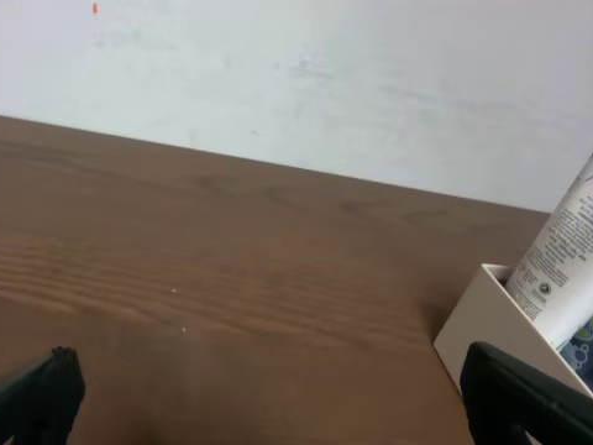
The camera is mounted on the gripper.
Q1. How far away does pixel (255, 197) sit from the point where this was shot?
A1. 51.4 cm

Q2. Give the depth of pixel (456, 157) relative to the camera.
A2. 63.7 cm

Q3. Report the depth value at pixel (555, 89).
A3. 59.2 cm

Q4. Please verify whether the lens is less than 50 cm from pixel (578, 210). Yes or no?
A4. yes

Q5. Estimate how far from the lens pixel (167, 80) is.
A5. 53.4 cm

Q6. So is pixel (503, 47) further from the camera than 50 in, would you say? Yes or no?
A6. no

